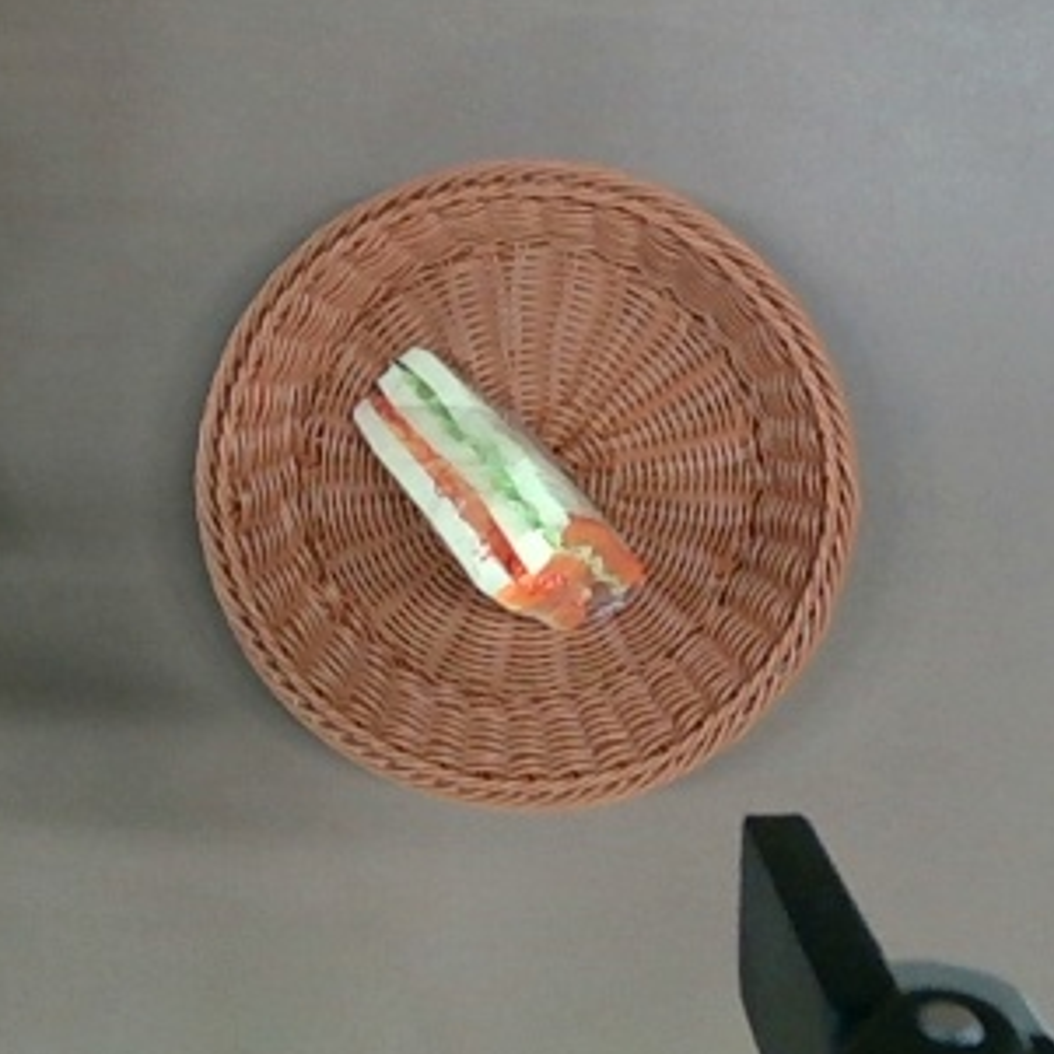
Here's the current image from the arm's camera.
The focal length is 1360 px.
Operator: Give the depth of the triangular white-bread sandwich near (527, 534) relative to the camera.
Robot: From the lens, the triangular white-bread sandwich near (527, 534) is about 53.4 cm away.
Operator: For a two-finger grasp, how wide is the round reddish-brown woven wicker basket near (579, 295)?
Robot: For the round reddish-brown woven wicker basket near (579, 295), the width is 29.3 cm.
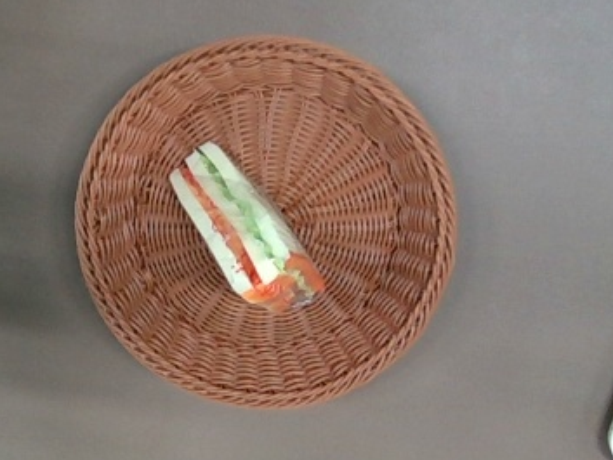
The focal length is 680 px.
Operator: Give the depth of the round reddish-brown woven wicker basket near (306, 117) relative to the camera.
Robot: From the lens, the round reddish-brown woven wicker basket near (306, 117) is about 53.5 cm away.
